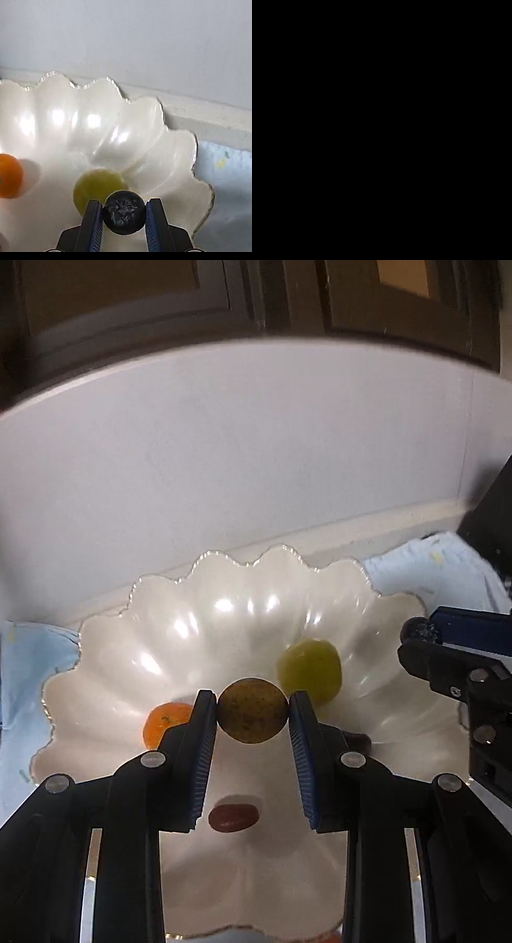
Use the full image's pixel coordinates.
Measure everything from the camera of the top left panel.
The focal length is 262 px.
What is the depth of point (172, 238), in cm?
8.9
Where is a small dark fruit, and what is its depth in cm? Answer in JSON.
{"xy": [123, 211], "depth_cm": 11.8}
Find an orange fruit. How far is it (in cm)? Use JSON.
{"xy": [8, 170], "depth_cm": 23.0}
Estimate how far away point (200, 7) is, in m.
0.220
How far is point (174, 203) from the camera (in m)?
0.207
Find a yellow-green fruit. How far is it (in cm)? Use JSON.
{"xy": [97, 184], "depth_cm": 21.0}
